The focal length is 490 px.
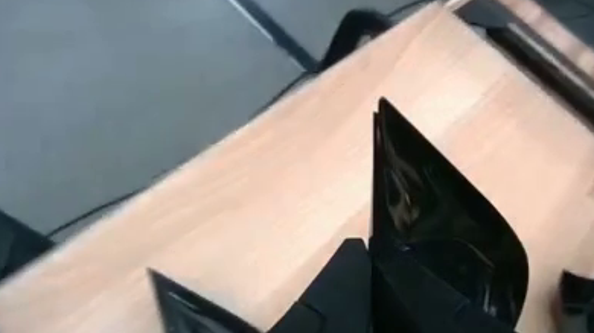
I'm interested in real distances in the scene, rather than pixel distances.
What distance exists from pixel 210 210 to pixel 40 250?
0.59 metres

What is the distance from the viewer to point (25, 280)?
0.23 metres

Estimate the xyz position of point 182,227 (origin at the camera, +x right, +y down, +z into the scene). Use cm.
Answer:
(-6.1, 3.3, 26.7)

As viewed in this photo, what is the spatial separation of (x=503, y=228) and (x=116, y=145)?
135.9 cm

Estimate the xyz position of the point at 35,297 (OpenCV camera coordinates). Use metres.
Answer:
(-0.121, 0.061, 0.232)

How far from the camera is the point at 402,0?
2027 millimetres

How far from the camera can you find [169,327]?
22.6 centimetres

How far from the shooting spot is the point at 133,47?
5.047 ft

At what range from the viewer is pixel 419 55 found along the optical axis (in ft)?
1.26

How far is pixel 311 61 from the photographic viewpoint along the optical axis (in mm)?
1730

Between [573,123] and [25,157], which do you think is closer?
[573,123]

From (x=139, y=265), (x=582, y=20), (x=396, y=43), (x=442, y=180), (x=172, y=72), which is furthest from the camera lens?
(x=582, y=20)

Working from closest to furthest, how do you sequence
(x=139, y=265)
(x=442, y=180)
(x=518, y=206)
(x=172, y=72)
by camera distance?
(x=442, y=180)
(x=139, y=265)
(x=518, y=206)
(x=172, y=72)

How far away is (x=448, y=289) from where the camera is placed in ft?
0.25

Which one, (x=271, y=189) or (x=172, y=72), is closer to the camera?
(x=271, y=189)

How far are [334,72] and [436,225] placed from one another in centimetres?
24.2

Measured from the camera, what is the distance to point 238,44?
1679 mm

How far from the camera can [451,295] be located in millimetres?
75

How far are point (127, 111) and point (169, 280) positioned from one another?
1267 mm

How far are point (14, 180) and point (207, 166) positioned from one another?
116.8 cm

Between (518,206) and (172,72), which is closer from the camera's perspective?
(518,206)

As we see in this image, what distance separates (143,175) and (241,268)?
44.96 inches

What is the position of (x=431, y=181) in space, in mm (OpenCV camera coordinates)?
(35, 4, 124)
